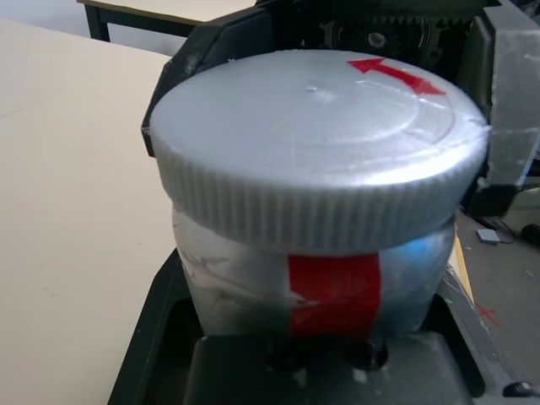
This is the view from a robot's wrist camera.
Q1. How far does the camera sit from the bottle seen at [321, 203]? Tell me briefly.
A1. The estimated depth of the bottle seen at [321, 203] from the camera is 5.1 cm.

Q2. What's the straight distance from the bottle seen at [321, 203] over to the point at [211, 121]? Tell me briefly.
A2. From the bottle seen at [321, 203] to the point at [211, 121] it is 2.8 cm.

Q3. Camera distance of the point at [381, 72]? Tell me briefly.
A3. The camera sees the point at [381, 72] at a depth of 8.0 cm.

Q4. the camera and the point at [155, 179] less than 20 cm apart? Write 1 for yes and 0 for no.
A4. 0

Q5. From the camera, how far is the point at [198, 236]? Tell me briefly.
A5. The camera is separated from the point at [198, 236] by 6.4 cm.

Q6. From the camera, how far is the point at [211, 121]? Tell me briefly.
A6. Looking through the camera, the point at [211, 121] is about 6.3 cm away.

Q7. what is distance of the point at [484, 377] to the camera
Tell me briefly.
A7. Looking through the camera, the point at [484, 377] is about 6.4 cm away.

